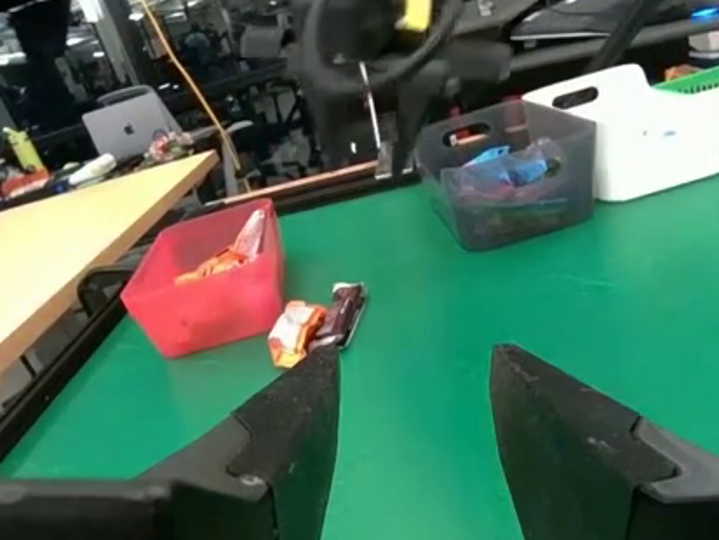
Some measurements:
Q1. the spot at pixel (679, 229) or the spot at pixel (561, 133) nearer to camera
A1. The spot at pixel (679, 229) is nearer.

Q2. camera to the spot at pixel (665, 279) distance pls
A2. Around 395 millimetres.

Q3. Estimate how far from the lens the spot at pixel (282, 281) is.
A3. That's 529 millimetres.

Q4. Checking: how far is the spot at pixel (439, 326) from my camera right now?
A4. Close to 417 millimetres.

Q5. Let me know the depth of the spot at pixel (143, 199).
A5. Roughly 999 millimetres from the viewpoint.

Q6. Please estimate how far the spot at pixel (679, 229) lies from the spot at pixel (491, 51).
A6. I get 226 millimetres.

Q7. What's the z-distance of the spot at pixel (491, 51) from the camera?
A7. Estimated at 349 millimetres.

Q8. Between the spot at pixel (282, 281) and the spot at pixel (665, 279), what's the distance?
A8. Best guess: 316 millimetres.

